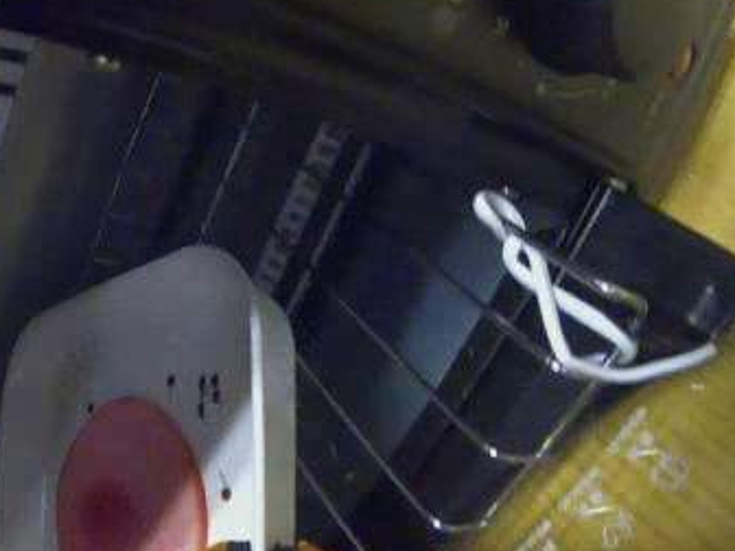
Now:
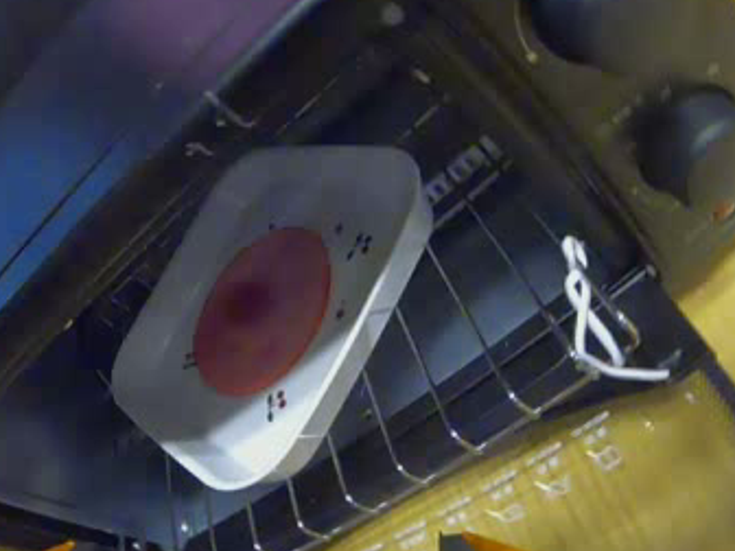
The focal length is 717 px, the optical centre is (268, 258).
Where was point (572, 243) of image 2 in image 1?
[489, 201]
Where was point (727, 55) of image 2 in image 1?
out of view
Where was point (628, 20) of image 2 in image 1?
out of view
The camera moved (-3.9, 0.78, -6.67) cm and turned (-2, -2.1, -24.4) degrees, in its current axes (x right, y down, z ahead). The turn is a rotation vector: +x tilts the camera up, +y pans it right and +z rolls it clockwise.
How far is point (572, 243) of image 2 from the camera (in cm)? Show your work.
Match in image 1: (489, 201)
Lens distortion: too large to triangulate
Depth ≈ 20.3 cm
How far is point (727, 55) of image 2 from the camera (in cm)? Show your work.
Match in image 1: out of view, so can't triangulate
Depth ≈ 15.6 cm
